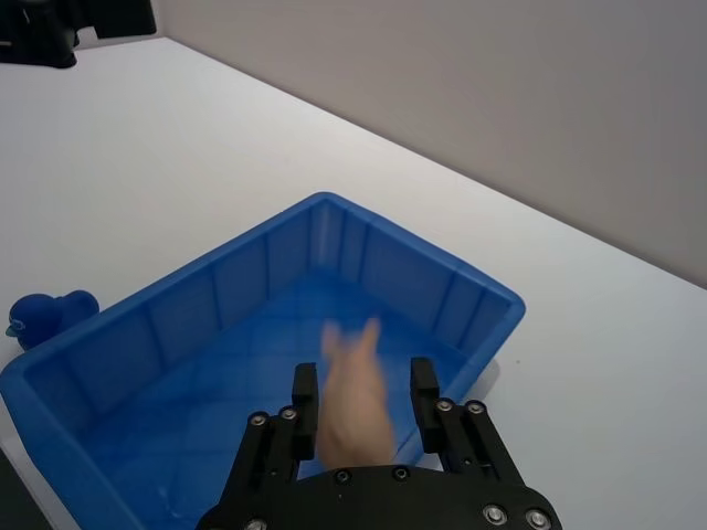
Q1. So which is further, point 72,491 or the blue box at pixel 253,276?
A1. The blue box at pixel 253,276

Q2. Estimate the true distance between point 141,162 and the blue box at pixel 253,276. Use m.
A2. 0.255 meters

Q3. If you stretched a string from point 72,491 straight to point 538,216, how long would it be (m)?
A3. 0.469 meters

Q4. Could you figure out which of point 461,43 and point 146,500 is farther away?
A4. Point 461,43

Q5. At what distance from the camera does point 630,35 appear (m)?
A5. 0.376 meters

